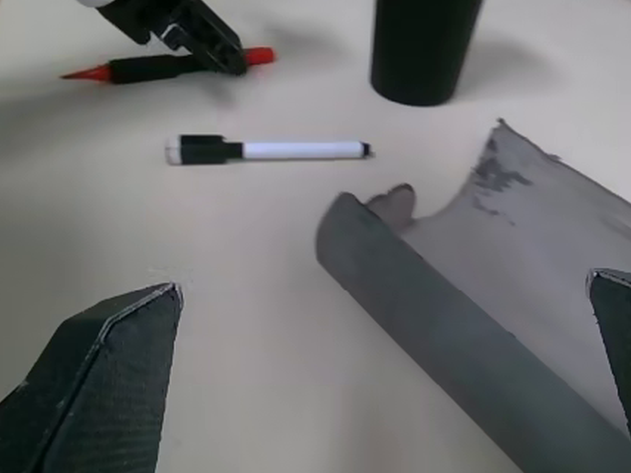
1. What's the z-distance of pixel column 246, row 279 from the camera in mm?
250
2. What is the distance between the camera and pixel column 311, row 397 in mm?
205
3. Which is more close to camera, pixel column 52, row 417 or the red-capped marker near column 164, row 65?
pixel column 52, row 417
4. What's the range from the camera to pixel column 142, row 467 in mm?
79
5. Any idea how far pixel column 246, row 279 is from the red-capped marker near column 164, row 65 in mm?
200
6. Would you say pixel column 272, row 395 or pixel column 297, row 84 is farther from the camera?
pixel column 297, row 84
